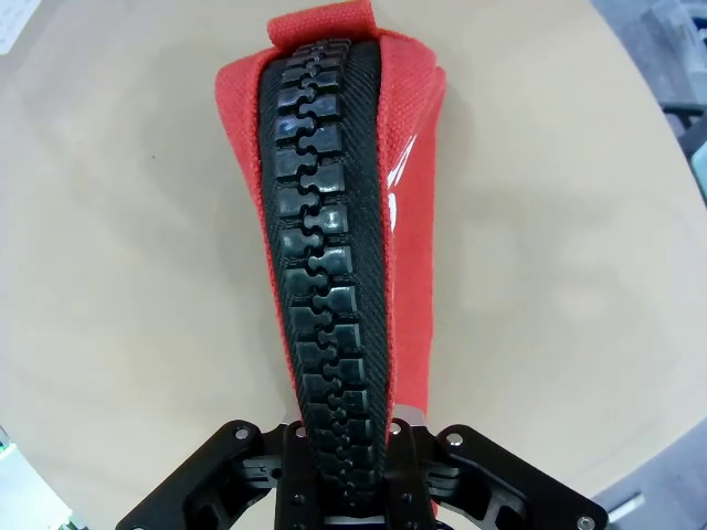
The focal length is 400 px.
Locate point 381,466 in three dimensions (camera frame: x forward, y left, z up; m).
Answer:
(0.082, -0.006, -0.043)

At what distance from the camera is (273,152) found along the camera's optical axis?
6.8cm

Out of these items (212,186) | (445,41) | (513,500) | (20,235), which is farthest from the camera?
(20,235)

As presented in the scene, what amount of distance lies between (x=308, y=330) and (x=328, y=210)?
0.023 m

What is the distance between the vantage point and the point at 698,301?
164 mm

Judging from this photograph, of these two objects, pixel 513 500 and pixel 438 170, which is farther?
pixel 438 170

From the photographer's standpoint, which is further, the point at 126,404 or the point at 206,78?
the point at 126,404

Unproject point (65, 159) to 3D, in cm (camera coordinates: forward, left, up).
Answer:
(19.3, 17.5, 6.8)

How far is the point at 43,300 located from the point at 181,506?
23.8 cm

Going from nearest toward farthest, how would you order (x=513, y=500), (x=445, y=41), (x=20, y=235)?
1. (x=513, y=500)
2. (x=445, y=41)
3. (x=20, y=235)

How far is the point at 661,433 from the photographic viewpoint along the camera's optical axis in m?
0.187

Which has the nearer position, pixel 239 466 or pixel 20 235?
pixel 239 466

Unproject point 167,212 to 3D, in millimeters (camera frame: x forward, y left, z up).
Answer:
(192, 97, 31)

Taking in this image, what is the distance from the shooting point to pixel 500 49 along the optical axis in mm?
150

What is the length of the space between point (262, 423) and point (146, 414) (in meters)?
0.087

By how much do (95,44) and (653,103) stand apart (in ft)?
0.984

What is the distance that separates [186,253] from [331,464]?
0.151 meters

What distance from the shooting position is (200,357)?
21.2 cm

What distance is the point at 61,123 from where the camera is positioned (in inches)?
7.36

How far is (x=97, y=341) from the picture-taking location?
0.223 meters

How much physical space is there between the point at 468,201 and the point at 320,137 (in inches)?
4.70

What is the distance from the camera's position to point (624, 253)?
165 millimetres

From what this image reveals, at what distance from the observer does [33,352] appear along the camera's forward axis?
0.789ft
